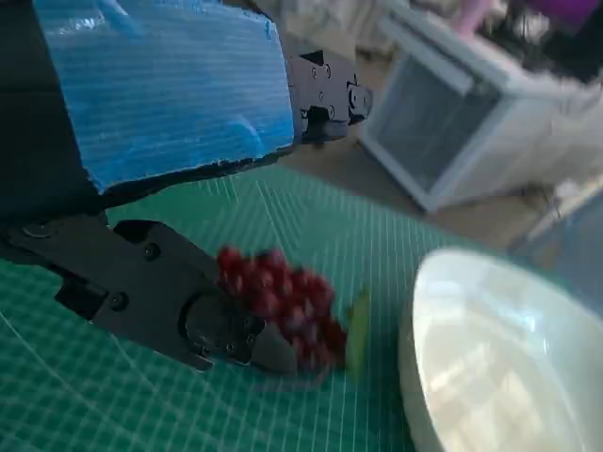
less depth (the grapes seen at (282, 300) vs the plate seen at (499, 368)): grapes
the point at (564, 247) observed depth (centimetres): 103.5
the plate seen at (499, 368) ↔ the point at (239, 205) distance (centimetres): 28.7
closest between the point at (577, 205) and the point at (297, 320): point at (297, 320)
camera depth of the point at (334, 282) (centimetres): 33.9
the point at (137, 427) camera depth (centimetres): 20.4
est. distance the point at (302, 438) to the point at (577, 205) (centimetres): 107.4
